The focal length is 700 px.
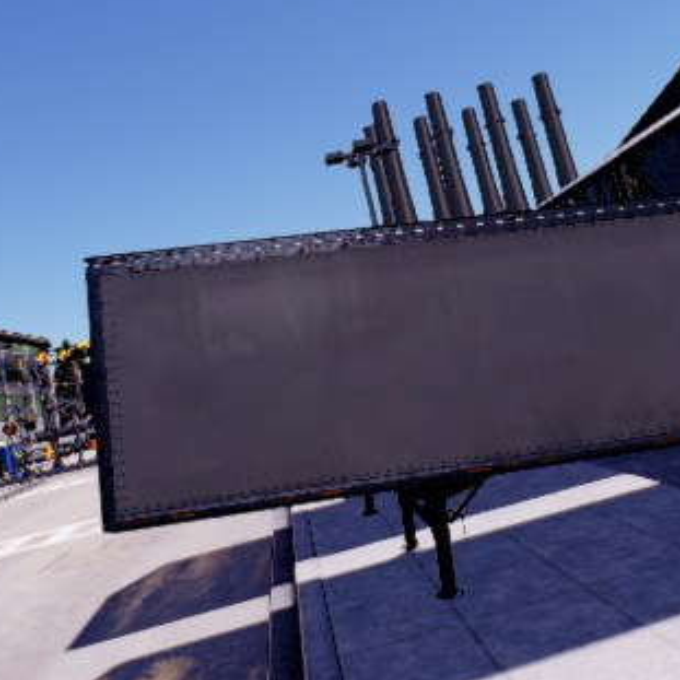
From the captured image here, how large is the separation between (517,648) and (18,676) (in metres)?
6.69

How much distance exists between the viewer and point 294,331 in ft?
25.3

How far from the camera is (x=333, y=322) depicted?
776cm

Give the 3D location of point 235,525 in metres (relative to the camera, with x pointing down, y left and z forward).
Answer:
(4.01, 2.33, 16.33)

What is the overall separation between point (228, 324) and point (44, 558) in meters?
13.0

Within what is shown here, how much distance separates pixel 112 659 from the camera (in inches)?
371

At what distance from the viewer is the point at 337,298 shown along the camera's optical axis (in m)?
7.78

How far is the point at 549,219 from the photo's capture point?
8.02m

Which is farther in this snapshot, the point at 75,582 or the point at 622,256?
the point at 75,582

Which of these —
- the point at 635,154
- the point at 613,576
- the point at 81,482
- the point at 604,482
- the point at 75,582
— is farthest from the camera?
the point at 81,482

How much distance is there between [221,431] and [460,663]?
314 centimetres

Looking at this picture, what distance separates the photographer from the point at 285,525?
14.7m

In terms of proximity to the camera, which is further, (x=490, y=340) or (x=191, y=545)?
(x=191, y=545)

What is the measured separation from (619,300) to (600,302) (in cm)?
24

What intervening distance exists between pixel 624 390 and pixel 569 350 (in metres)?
0.75

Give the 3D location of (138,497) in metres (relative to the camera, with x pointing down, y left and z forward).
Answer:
(1.56, 2.06, 7.50)

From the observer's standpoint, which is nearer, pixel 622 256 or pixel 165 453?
pixel 165 453

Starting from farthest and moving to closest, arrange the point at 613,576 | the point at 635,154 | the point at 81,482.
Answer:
the point at 81,482, the point at 635,154, the point at 613,576

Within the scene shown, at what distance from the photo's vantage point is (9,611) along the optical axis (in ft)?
43.8

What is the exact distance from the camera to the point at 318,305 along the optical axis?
25.4 ft

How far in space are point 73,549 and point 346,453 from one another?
13.0 meters

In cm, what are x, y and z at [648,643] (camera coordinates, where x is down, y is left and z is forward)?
(233, -242, 582)

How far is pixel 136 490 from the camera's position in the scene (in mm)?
7507
